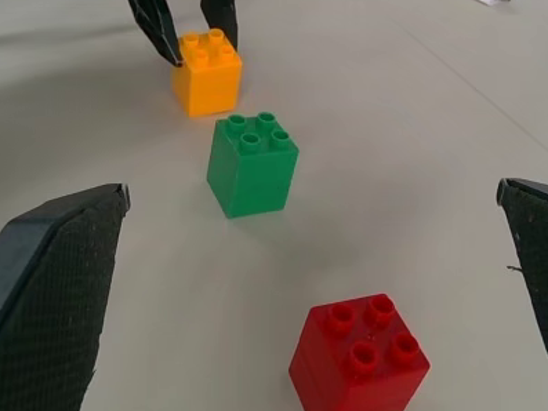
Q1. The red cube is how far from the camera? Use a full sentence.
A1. As far as I can tell, the red cube is 17.3 cm from the camera.

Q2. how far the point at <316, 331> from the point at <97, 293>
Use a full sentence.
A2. Measured point to point, the point at <316, 331> and the point at <97, 293> are 11.2 cm apart.

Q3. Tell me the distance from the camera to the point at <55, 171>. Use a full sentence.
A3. Relative to the camera, the point at <55, 171> sits at a depth of 27.4 cm.

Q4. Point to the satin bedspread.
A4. This image doesn't seem to have a satin bedspread in it.

